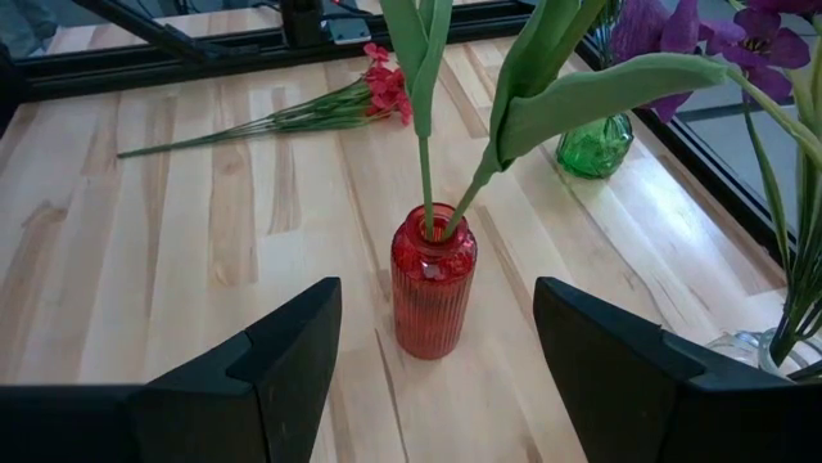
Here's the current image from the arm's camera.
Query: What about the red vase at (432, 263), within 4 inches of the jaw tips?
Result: No
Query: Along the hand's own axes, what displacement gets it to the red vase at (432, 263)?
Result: 0.1 inches right, 1.8 inches down and 4.6 inches forward
